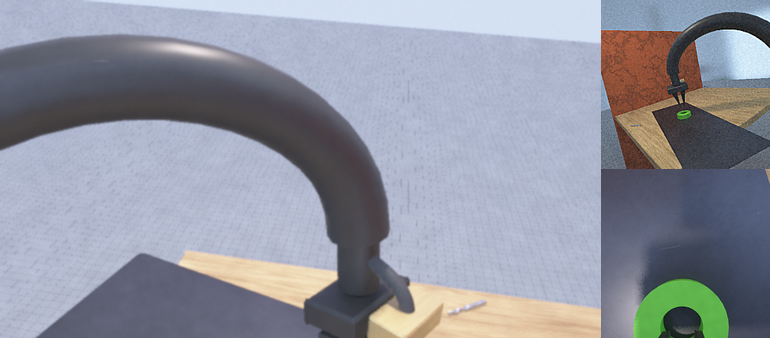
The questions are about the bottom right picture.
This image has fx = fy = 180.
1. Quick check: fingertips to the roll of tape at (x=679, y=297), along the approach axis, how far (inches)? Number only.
1.1
